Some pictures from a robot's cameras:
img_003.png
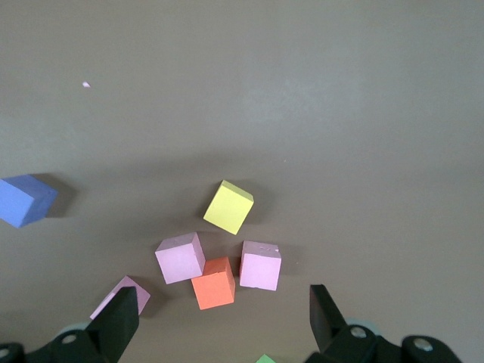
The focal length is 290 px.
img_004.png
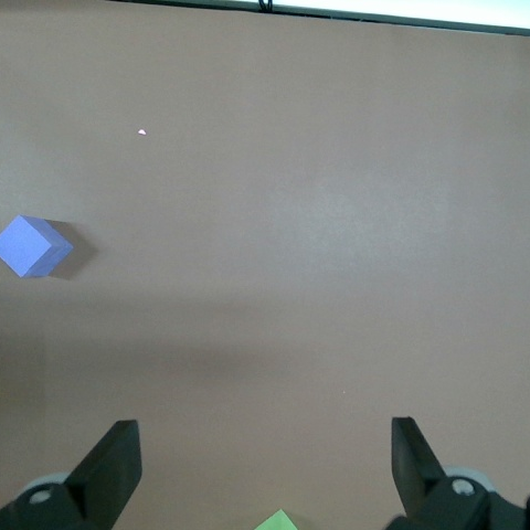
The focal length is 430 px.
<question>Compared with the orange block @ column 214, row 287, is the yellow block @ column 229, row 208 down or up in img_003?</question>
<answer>Up</answer>
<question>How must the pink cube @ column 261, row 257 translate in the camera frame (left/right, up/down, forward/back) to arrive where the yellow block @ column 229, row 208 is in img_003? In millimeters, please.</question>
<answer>Left 51 millimeters / up 81 millimeters / back 14 millimeters</answer>
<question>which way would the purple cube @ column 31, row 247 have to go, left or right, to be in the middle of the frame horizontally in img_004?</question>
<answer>Right</answer>
